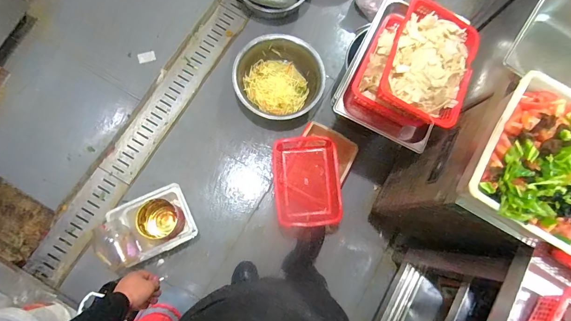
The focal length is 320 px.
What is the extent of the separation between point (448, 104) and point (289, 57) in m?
0.86

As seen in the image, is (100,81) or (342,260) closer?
(342,260)

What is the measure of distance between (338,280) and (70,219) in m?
1.25

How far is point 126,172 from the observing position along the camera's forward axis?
146.4 cm

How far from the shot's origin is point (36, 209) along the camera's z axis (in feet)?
4.55

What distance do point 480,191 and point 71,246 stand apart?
155.9 centimetres

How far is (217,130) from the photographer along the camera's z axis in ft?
5.04

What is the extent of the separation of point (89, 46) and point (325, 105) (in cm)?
125.2

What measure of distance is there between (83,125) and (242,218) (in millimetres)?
1130

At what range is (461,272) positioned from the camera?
3.828ft

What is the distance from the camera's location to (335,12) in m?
1.74

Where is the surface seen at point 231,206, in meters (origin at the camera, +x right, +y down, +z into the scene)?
(-0.245, 0.210, 1.440)

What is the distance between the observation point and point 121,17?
1612 millimetres

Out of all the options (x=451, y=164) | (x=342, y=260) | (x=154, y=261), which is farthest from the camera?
(x=342, y=260)

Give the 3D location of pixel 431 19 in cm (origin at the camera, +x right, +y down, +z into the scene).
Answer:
(44.1, -42.8, 96.5)

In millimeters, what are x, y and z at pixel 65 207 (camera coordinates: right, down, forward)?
(-965, 205, 1392)

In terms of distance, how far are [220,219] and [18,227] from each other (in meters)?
0.86

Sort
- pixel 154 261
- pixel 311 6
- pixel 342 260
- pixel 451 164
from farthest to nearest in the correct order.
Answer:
1. pixel 311 6
2. pixel 342 260
3. pixel 154 261
4. pixel 451 164

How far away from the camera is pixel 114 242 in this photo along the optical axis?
120.9 cm

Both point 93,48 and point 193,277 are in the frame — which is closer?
point 193,277

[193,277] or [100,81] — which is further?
[100,81]

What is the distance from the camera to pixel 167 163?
4.839 feet

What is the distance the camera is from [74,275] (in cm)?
136.8
